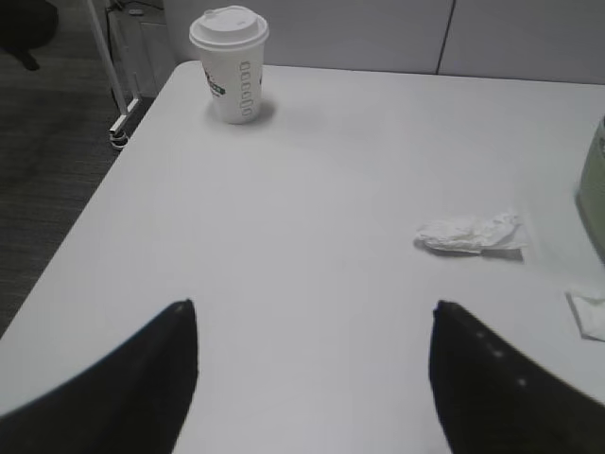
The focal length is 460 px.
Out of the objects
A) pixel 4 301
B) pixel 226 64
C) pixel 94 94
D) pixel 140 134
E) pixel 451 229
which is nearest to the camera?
pixel 451 229

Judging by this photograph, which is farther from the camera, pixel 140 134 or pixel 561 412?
pixel 140 134

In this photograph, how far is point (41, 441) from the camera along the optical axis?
0.206 feet

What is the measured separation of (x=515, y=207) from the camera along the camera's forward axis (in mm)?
500

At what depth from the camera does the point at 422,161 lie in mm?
553

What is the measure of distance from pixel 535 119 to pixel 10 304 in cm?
133.0

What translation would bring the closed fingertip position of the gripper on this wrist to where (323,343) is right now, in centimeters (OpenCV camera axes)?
(1.3, 7.6, 26.5)

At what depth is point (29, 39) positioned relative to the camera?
7.169ft

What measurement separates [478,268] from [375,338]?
12.9 cm

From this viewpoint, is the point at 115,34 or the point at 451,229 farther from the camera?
the point at 115,34

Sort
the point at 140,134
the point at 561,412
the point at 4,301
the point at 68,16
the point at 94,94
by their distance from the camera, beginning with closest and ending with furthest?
1. the point at 561,412
2. the point at 140,134
3. the point at 4,301
4. the point at 94,94
5. the point at 68,16

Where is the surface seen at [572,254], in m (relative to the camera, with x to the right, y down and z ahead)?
(0.260, 0.041, 0.455)

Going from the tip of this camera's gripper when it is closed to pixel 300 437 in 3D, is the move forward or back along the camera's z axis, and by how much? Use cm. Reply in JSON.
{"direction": "forward", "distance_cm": 21.4}

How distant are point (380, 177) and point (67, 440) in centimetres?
48.9

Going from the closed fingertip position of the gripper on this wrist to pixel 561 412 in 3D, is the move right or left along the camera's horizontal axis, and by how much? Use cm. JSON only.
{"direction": "right", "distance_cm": 3.7}

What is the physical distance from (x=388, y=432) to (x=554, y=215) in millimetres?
299

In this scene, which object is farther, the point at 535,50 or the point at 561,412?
the point at 535,50

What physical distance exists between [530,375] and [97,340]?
37.5cm

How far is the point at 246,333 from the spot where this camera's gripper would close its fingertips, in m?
0.284

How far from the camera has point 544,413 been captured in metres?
0.071

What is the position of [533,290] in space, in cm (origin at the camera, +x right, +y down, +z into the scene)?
(20.8, 7.1, 42.6)

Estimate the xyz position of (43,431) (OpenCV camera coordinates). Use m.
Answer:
(-0.037, 0.031, 0.065)

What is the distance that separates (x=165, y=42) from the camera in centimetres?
175.8

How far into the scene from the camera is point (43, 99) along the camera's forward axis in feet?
6.487

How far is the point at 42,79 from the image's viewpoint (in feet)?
6.853

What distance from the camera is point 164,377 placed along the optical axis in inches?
3.81

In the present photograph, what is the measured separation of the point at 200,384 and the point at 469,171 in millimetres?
372
